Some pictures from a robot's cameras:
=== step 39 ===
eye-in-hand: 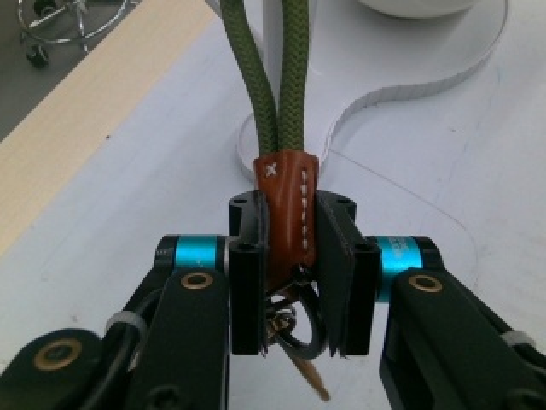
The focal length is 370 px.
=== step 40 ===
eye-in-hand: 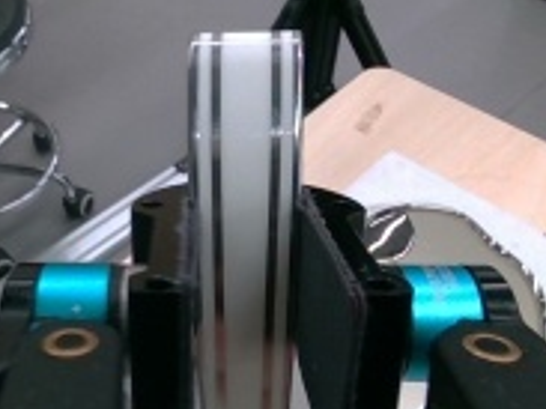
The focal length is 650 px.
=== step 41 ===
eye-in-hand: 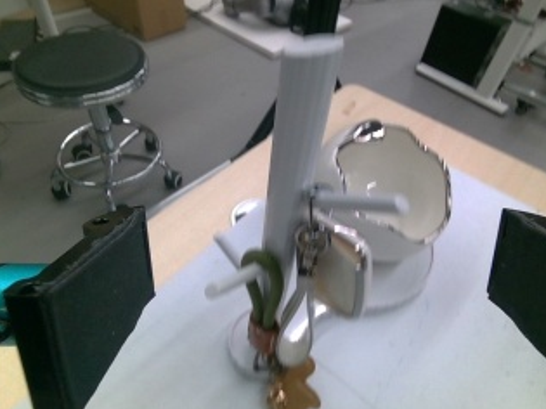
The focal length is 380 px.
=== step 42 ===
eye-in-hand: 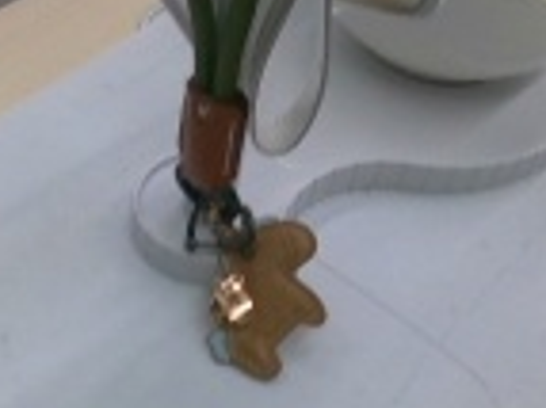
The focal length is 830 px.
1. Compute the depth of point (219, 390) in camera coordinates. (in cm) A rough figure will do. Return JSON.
{"estimate_cm": 28}
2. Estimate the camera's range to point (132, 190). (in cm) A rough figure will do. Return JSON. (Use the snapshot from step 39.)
{"estimate_cm": 23}
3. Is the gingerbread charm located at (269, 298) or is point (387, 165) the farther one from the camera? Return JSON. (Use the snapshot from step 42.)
{"estimate": "point (387, 165)"}
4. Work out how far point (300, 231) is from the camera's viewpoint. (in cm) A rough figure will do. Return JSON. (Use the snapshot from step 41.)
{"estimate_cm": 18}
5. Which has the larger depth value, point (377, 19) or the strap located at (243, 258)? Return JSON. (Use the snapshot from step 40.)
{"estimate": "point (377, 19)"}
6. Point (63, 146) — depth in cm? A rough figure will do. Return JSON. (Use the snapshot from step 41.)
{"estimate_cm": 121}
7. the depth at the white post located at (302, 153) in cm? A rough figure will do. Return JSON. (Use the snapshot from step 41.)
{"estimate_cm": 15}
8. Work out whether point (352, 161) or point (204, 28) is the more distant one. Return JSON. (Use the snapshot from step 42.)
{"estimate": "point (352, 161)"}
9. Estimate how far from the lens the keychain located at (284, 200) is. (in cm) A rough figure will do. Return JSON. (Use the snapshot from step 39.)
{"estimate_cm": 10}
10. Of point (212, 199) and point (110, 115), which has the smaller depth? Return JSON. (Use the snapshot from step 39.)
{"estimate": "point (212, 199)"}
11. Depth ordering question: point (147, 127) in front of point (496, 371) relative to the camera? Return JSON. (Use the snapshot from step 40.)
{"estimate": false}
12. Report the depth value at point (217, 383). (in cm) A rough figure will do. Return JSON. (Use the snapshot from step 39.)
{"estimate_cm": 5}
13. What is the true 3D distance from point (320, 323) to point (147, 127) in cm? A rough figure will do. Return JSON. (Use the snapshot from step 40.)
{"estimate_cm": 143}
